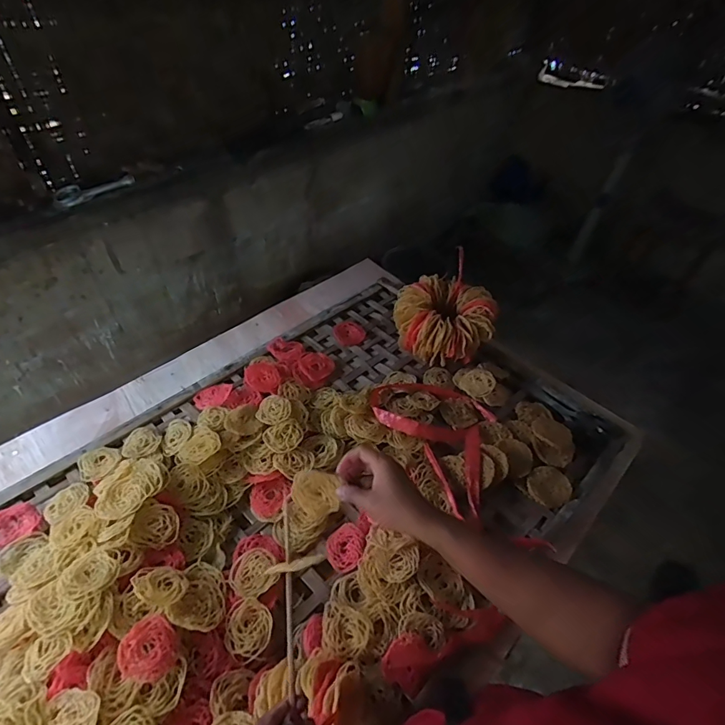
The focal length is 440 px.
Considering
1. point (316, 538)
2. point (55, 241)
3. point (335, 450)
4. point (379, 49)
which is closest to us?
point (316, 538)

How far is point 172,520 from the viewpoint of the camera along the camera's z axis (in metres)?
0.63

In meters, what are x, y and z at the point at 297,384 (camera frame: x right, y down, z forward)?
(-0.123, 0.041, 0.824)

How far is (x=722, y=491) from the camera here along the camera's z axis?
1.25 metres

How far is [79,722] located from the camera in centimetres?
46.6

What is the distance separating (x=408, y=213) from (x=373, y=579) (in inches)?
67.63

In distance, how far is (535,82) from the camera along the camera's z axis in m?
2.10

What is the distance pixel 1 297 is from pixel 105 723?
0.95 meters

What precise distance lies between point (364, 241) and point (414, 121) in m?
0.50

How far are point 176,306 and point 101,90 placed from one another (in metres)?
0.57

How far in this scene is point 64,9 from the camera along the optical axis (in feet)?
2.92

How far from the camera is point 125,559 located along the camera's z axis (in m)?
0.57

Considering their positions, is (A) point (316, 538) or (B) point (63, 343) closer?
(A) point (316, 538)

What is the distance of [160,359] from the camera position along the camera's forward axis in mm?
1435

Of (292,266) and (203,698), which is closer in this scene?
(203,698)

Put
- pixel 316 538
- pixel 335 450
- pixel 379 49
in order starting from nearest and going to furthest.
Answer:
pixel 316 538 < pixel 335 450 < pixel 379 49

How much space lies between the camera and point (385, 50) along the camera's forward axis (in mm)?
1459

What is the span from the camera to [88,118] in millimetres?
1018

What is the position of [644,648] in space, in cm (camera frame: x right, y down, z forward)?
(21.1, 21.4, 32.8)

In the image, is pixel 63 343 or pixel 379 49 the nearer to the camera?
pixel 63 343

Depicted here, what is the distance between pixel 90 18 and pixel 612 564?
1.75m

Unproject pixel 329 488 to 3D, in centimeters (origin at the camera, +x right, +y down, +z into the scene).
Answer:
(-4.1, 15.6, 54.0)

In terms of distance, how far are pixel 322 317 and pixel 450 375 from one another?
30.0cm
